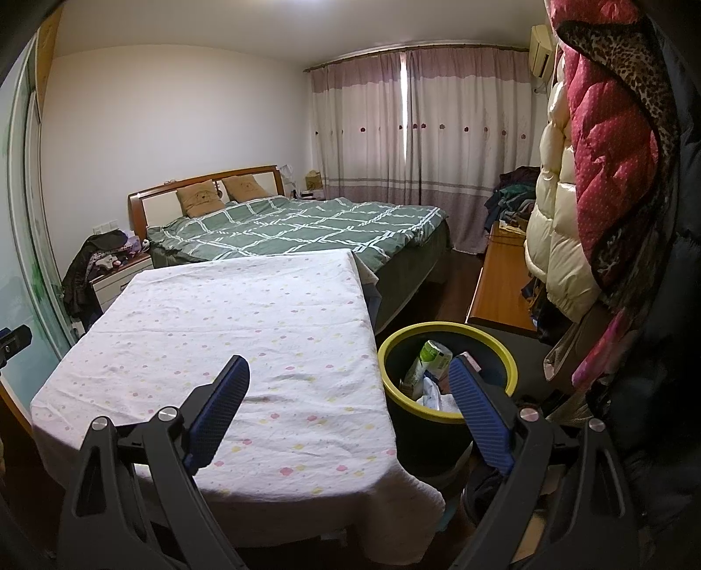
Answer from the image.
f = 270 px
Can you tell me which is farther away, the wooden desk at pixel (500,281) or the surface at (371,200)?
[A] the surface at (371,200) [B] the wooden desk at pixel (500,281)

A

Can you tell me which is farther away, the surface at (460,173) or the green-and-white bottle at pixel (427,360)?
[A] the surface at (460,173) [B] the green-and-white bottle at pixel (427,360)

A

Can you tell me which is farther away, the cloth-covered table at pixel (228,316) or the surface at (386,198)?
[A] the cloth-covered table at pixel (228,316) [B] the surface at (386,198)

B

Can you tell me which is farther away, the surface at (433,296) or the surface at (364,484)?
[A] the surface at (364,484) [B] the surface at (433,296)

B

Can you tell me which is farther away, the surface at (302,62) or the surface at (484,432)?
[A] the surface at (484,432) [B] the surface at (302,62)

B

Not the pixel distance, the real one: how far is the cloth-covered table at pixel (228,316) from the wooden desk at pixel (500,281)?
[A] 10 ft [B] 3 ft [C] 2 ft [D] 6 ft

B

